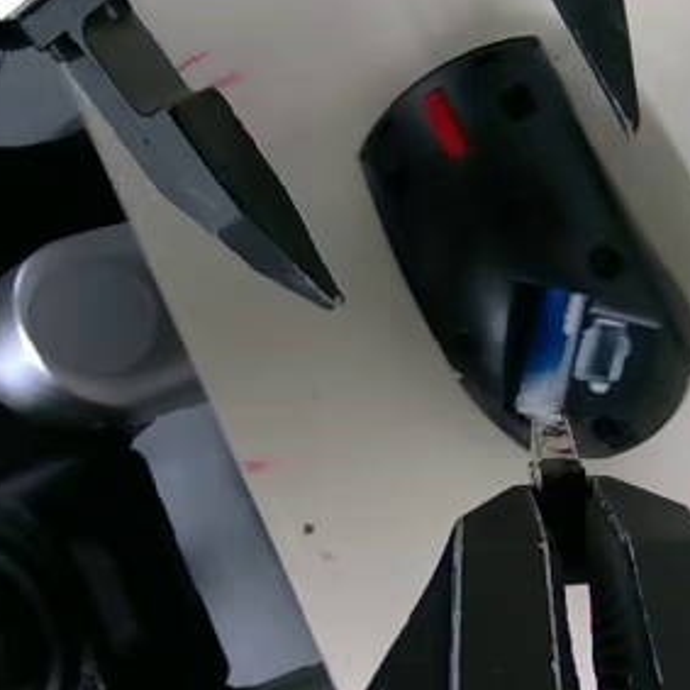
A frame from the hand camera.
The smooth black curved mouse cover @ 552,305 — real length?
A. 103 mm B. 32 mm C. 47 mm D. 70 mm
A
